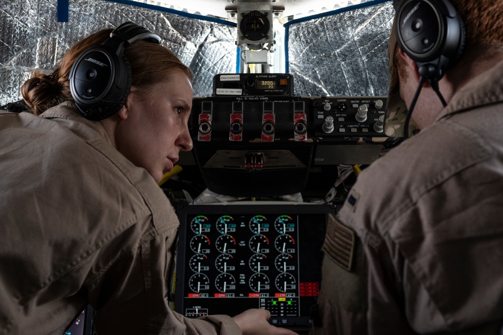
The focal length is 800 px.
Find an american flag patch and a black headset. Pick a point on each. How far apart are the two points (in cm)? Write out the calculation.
American flag patch: pixel (339, 243), depth ≈ 96.1 cm
Black headset: pixel (106, 72), depth ≈ 113.0 cm
Offset in the image plane ≈ 39.0 cm
Depth offset = 113.0 − 96.1 = 16.9 cm
Total distance = √(offset in the image plane² + depth offset²) = √(39.0² + 16.9²) = 42.5 cm
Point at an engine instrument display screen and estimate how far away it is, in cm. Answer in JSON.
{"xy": [250, 259], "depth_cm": 160.4}
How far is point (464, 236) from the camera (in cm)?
87.9
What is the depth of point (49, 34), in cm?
191.8
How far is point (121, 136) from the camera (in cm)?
118.9
